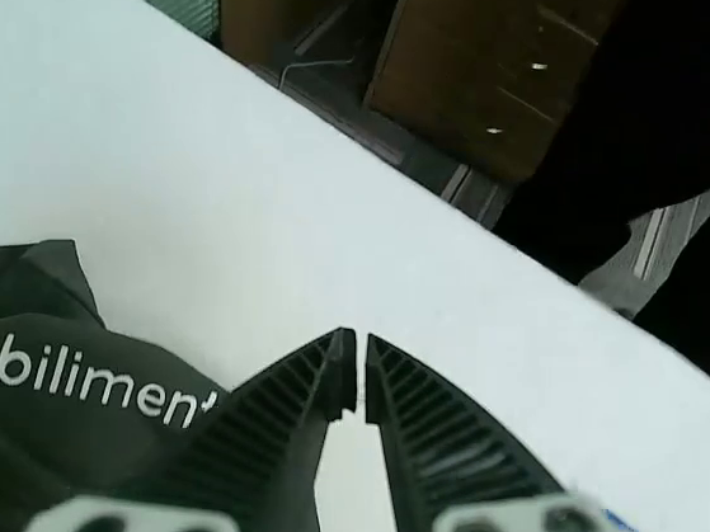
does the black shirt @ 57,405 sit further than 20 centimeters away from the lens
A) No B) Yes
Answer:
B)
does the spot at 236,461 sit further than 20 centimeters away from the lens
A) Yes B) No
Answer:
B)
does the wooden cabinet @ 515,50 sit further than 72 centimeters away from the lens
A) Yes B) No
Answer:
A)
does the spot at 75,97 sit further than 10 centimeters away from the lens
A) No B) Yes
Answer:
B)
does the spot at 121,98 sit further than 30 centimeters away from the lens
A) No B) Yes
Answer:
B)
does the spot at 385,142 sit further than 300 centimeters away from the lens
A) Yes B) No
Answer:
B)
